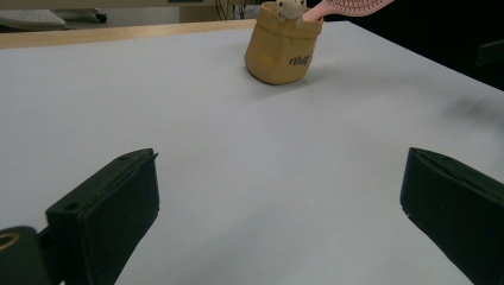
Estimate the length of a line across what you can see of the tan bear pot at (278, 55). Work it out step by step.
Actual size ~ 7.1 cm
Opposite edges: (269, 82), (290, 20)
Size in the image = sqrt((290 - 269)**2 + (82 - 20)**2) = 65 px
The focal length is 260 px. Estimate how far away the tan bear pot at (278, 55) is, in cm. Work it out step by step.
Distance from the camera = focal length * actual size / size in the image = 260 * 7.1 / 65 = 28.4 cm
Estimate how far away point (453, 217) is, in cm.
7.0
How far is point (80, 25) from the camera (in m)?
1.674
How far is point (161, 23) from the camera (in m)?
2.043
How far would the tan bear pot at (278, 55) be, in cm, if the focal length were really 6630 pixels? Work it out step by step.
Distance from the camera = focal length * actual size / size in the image = 6630 * 7.1 / 65 = 724.2 cm
